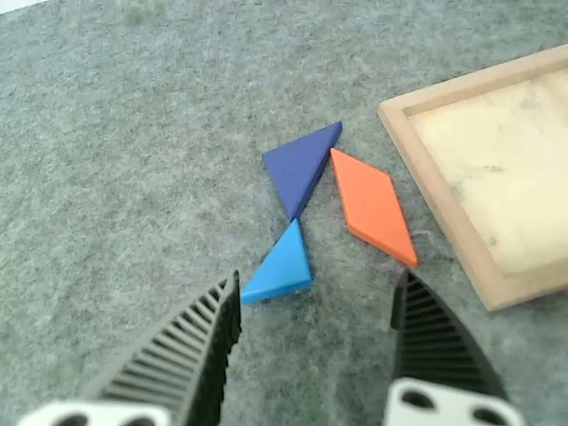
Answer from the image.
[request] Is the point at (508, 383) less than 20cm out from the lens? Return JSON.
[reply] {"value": true}
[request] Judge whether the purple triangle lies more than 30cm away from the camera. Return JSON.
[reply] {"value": false}
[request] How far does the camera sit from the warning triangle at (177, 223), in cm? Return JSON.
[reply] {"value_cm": null}
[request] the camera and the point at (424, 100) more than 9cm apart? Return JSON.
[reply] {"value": true}
